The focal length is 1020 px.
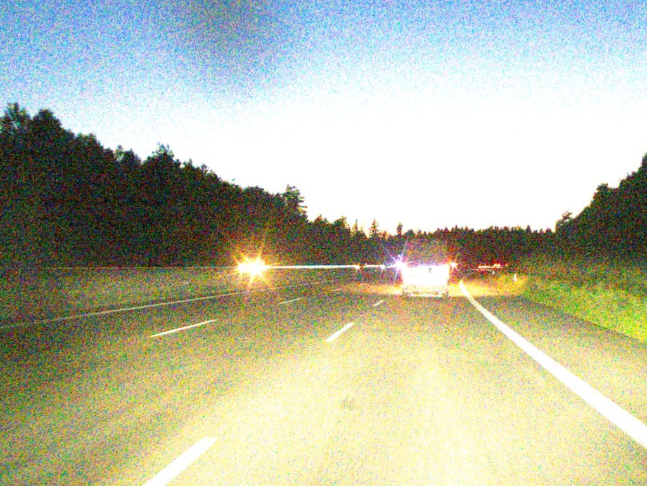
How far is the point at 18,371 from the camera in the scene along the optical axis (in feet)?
48.5

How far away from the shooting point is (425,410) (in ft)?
36.1

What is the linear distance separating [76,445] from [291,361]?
8.03 meters

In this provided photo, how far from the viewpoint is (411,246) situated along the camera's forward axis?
42.2 m

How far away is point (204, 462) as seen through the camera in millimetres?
8256

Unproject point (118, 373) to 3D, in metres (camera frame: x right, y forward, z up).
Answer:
(-2.84, 14.68, -1.73)

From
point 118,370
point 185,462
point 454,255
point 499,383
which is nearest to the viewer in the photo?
point 185,462

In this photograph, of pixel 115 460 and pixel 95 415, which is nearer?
pixel 115 460

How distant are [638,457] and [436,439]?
1.83m

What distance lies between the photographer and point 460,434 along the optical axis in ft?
30.8

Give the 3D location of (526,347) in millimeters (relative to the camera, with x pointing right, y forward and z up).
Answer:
(3981, 19824, -1961)

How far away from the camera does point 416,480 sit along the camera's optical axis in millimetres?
7420

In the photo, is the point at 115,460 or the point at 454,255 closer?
the point at 115,460

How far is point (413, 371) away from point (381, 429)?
5425mm

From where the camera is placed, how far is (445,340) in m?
21.6

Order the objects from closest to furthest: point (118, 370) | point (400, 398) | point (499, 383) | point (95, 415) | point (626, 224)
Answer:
point (95, 415) → point (400, 398) → point (499, 383) → point (118, 370) → point (626, 224)

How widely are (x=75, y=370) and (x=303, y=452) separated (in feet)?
23.5

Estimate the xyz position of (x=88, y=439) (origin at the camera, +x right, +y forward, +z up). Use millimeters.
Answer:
(-2040, 9221, -1639)

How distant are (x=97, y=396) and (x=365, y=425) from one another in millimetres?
3623

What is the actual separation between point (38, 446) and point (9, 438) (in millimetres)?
603

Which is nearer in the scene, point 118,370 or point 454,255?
point 118,370

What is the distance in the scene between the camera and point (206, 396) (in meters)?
12.2

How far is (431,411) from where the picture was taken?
10906 millimetres
